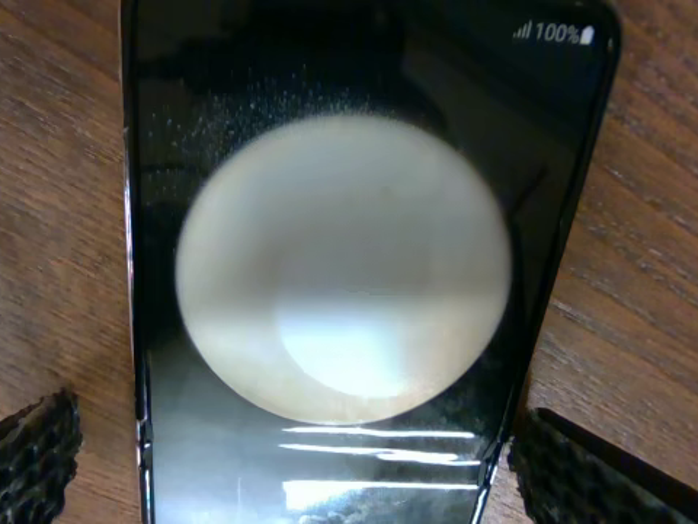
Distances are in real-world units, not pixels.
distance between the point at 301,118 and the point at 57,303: 59 millimetres
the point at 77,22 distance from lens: 71 millimetres
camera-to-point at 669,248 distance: 97 millimetres
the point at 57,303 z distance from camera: 86 millimetres
